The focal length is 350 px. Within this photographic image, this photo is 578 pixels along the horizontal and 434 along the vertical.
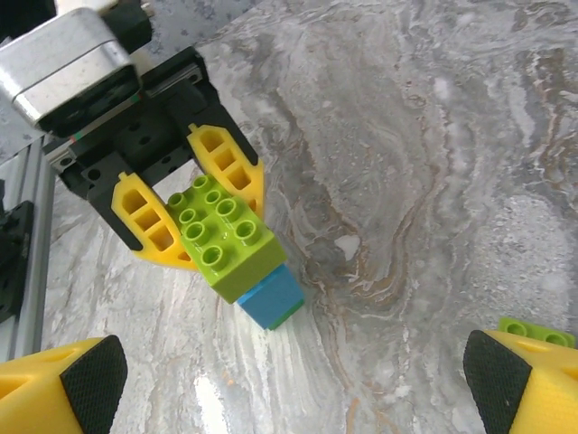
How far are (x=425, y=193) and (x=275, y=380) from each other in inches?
6.75

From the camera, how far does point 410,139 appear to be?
11.93 inches

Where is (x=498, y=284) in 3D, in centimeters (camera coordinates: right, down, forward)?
(12.5, 4.0, 21.1)

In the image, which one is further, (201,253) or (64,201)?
(64,201)

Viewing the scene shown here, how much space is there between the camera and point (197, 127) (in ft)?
0.60

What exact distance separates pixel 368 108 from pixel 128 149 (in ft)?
0.78

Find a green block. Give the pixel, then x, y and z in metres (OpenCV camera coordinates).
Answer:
(230, 243), at (-0.024, 0.010, 0.141)

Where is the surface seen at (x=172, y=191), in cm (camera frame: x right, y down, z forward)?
(-13.2, -2.9, 39.4)

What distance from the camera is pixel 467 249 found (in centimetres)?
23.0

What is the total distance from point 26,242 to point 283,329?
0.39 m

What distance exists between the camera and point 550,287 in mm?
199

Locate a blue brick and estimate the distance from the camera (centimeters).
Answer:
(271, 298), 19.2 centimeters

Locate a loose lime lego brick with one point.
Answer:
(535, 332)

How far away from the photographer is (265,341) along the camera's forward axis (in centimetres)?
24.8

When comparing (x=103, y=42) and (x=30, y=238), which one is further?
(x=30, y=238)

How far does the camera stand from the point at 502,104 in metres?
0.29

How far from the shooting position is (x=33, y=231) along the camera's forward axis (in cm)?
46.0

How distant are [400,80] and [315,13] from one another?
0.24m

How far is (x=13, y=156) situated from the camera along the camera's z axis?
2.143 ft
